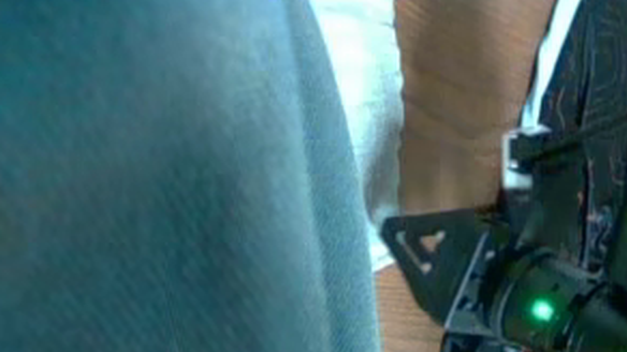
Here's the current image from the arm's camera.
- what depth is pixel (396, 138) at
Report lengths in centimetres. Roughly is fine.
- Looks like 52 cm.
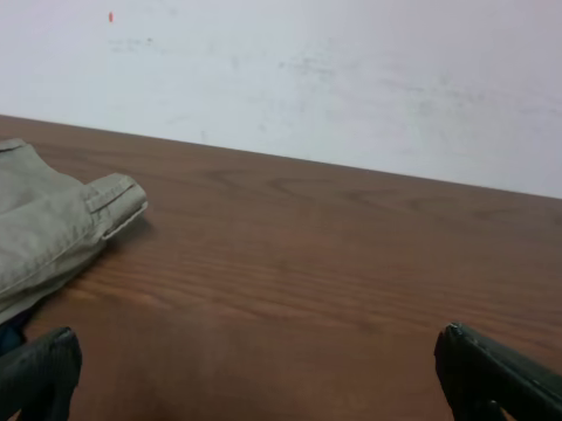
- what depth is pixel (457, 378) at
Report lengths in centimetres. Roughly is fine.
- Looks like 9 cm.
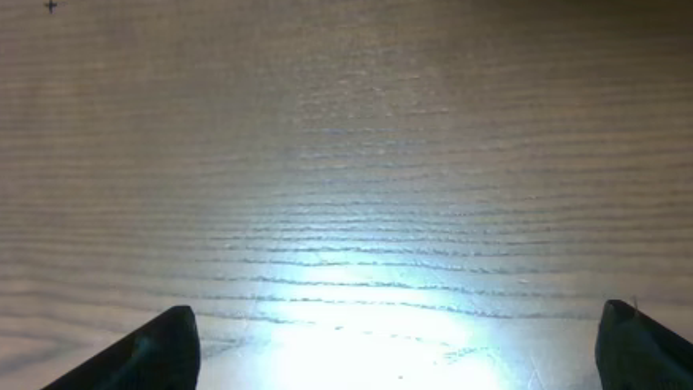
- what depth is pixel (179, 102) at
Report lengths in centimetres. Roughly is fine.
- Looks like 24 cm.
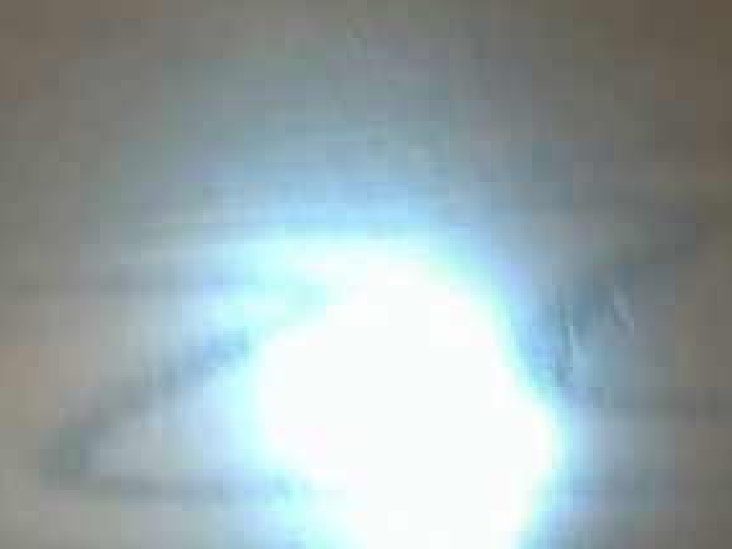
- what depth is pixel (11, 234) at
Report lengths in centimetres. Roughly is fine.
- Looks like 22 cm.
